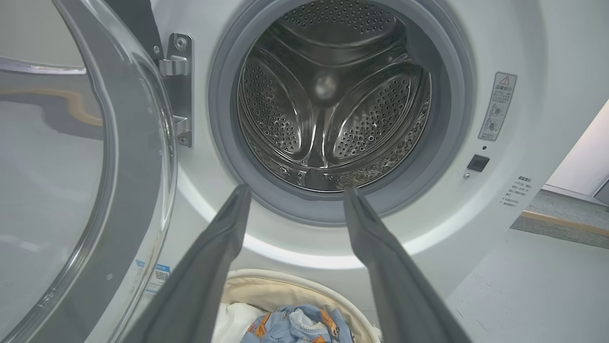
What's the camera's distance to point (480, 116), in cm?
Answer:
28.5
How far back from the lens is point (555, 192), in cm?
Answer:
129.1
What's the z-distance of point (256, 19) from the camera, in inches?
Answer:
9.7
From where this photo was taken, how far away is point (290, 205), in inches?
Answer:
15.2
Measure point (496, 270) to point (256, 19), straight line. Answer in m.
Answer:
1.124
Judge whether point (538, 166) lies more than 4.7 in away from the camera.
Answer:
Yep
